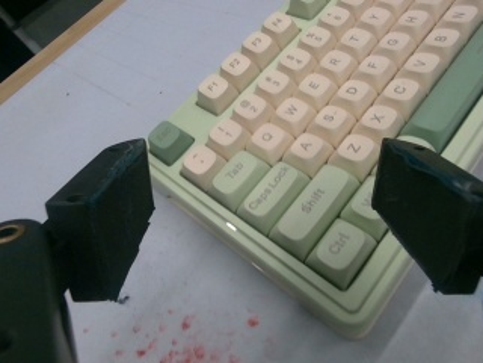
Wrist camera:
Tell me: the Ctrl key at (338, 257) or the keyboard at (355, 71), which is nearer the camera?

The Ctrl key

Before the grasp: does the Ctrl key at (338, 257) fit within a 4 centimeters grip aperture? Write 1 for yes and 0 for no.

1

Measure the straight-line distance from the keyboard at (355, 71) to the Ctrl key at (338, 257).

10 centimeters

